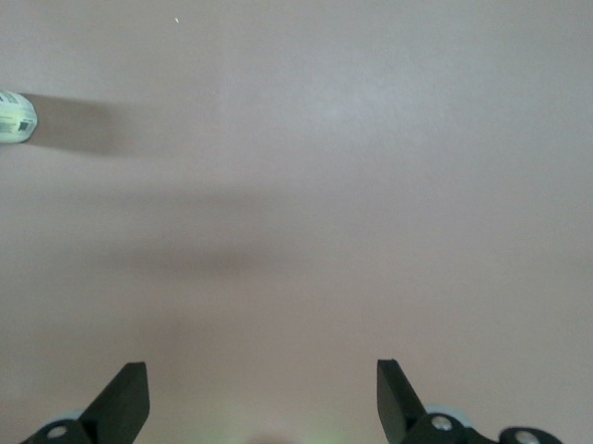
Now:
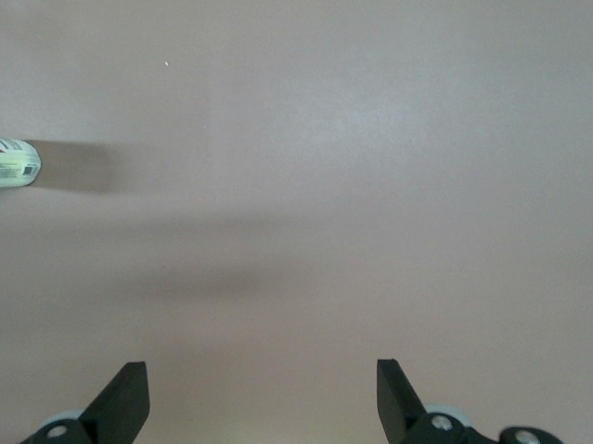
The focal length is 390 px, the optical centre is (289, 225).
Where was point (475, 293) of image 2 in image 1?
[480, 282]
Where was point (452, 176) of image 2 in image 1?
[468, 161]
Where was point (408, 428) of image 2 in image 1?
on the gripper
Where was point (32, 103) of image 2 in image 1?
[30, 54]
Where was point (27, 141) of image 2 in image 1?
[23, 94]
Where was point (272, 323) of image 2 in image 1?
[272, 301]
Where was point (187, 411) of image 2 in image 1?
[180, 383]
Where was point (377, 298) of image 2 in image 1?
[380, 281]
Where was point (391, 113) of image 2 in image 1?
[410, 90]
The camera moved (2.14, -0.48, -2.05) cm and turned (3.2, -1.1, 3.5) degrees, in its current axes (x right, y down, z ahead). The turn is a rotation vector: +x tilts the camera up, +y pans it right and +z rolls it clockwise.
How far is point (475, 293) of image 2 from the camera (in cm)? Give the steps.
Same point in image 1: (480, 282)
Lens distortion: small
Corrected for the turn = (480, 282) rotated by (-3.2, 1.1, -3.5) degrees = (495, 293)
Disparity in x = 495 − 475 = 20 px
Pixels from centre = 495 − 289 = 206 px
Depth = (focal length × move right − pixels from centre × move ahead) / disparity = (390 × 2.14 − 206 × (-2.05)) / 20 = (834.6 − (-422.3)) / 20 = 1256.9 / 20 = 62.8 cm
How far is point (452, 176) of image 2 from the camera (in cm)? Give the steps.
Same point in image 1: (468, 161)
Lens distortion: small
Corrected for the turn = (468, 161) rotated by (-3.2, 1.1, -3.5) degrees = (472, 172)
Disparity in x = 472 − 452 = 20 px
Pixels from centre = 472 − 289 = 183 px
Depth = (focal length × move right − pixels from centre × move ahead) / disparity = (390 × 2.14 − 183 × (-2.05)) / 20 = (834.6 − (-375.15)) / 20 = 1209.75 / 20 = 60.5 cm
